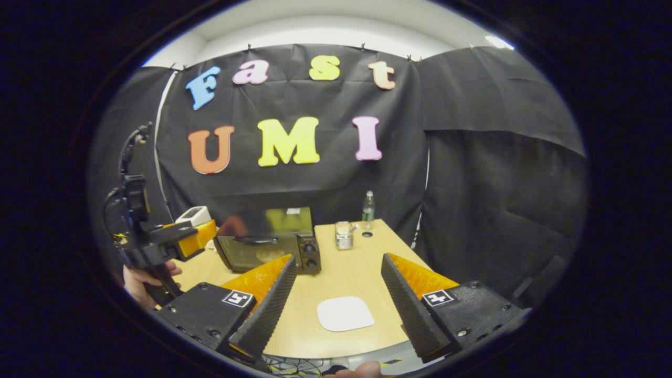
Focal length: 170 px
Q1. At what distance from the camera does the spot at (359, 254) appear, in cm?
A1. Roughly 64.1cm.

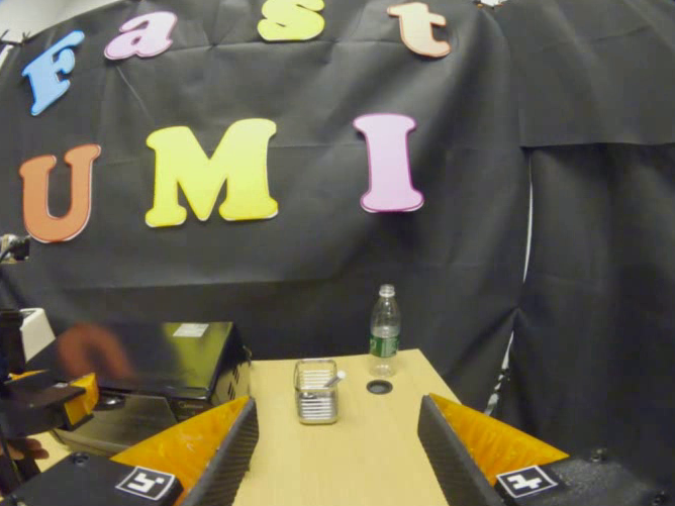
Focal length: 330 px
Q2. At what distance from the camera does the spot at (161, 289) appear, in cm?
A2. Roughly 75.5cm.

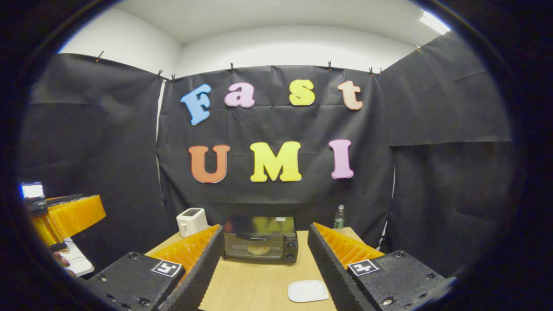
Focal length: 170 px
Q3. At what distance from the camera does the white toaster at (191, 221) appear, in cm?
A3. Roughly 72.5cm.

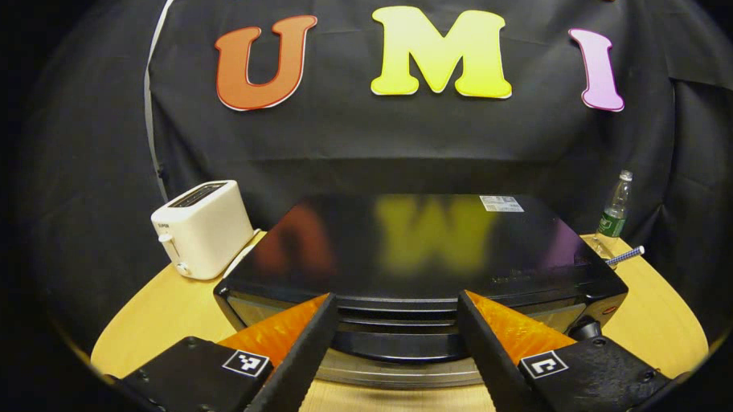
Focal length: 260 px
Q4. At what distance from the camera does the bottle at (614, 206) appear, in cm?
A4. Roughly 31.7cm.

